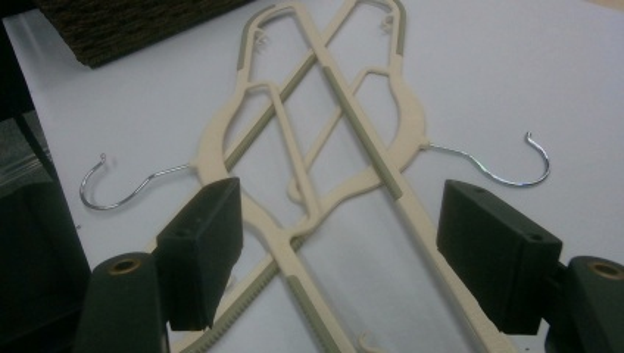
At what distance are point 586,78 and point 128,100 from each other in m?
0.391

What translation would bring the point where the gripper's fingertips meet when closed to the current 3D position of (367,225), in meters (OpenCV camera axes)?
(0.025, 0.023, 0.081)

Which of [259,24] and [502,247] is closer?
[502,247]

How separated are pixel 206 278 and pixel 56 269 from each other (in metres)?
0.271

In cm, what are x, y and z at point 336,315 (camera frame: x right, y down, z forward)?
(1.3, 7.2, 16.4)

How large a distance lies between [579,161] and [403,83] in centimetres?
13.5

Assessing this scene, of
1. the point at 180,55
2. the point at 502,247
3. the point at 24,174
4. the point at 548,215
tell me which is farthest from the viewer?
the point at 24,174

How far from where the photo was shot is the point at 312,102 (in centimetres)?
26.7

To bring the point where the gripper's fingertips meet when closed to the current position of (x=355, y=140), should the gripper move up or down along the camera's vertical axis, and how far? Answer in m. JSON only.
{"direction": "up", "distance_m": 0.033}

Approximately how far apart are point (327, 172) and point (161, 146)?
0.133 metres

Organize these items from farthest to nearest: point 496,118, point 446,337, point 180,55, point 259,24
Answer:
point 259,24 > point 180,55 > point 496,118 > point 446,337

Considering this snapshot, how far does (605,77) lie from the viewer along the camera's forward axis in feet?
0.846

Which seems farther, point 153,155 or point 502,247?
point 153,155

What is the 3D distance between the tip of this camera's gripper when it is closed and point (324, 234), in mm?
85

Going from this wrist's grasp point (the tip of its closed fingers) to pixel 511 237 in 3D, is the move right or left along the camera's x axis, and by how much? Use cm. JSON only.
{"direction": "right", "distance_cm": 3.6}

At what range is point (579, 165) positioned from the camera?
0.208m

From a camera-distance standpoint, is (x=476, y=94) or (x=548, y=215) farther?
(x=476, y=94)

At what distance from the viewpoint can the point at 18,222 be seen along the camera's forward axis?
29.4cm

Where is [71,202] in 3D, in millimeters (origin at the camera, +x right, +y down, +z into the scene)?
(-168, 18, 222)

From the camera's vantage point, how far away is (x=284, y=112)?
261mm

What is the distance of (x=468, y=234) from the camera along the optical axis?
86mm

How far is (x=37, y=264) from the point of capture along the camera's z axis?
265mm

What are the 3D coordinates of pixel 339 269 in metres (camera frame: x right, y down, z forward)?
(0.015, 0.052, 0.179)

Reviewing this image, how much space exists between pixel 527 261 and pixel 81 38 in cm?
38.8

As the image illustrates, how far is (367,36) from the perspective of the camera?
323 millimetres

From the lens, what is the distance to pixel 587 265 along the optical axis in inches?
2.51

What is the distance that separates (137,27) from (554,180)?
1.273 ft
